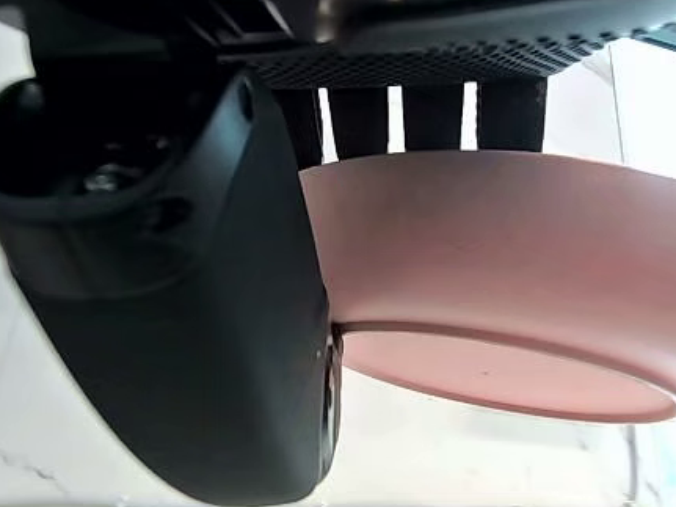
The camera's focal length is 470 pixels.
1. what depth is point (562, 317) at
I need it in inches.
3.5
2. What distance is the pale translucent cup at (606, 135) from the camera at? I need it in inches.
Not in frame
